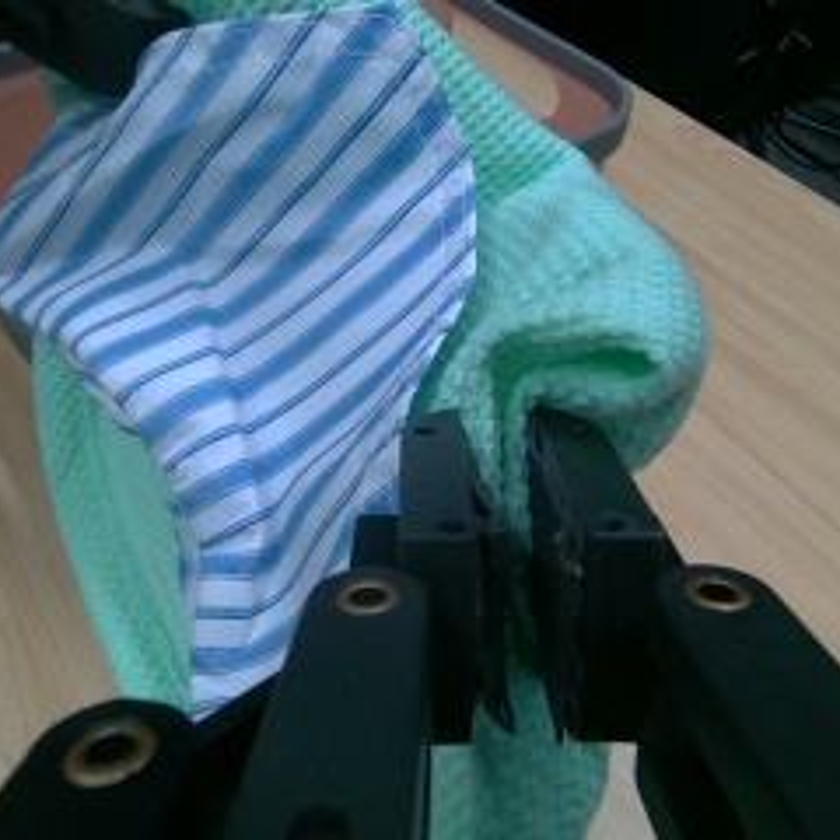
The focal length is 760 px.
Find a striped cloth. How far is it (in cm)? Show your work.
Location: (229, 239)
Edge pixels: (112, 413), (474, 229)
Size in the image = √((474 - 112)² + (413 - 229)²) = 406 px
True size ≈ 6.5 cm
Distance = focal length × true size / size in the image = 760 × 6.5 / 406 = 12.2 cm
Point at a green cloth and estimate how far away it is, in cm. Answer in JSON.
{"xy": [575, 341], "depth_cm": 9.6}
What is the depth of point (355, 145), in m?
0.122
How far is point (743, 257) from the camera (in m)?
0.406
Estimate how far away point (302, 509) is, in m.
0.120
